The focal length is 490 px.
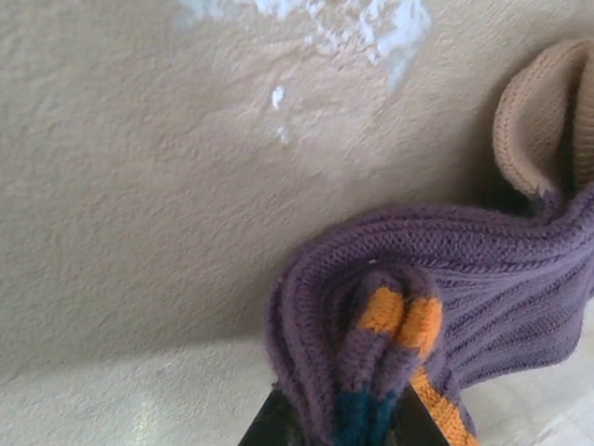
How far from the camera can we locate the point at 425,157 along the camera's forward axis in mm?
93

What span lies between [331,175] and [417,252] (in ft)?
0.069

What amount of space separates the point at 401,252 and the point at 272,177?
2.7 cm

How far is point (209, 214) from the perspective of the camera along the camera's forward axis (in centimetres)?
7.8

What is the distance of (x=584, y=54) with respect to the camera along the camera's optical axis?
0.295 ft

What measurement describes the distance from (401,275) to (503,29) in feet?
0.159

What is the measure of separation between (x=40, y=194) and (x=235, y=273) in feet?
0.112

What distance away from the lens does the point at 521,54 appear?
9.0 cm

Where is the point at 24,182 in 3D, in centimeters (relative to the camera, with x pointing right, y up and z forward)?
(-3.4, 0.5, 6.2)

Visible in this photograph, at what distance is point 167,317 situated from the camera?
85 millimetres

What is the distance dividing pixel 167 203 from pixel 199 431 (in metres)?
0.060

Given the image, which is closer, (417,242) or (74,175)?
(74,175)

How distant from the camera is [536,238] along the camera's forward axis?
0.283 feet

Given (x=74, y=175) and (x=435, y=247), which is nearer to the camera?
(x=74, y=175)

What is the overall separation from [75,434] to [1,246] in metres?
0.043

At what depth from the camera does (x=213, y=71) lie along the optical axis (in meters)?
0.065

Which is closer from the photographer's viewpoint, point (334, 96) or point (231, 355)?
point (334, 96)

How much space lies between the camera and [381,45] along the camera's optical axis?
0.074m

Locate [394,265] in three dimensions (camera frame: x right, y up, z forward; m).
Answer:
(0.017, -0.008, 0.085)

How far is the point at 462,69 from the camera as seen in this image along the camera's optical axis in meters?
0.085

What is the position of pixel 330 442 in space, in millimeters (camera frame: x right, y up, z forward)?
(5, -30, 67)
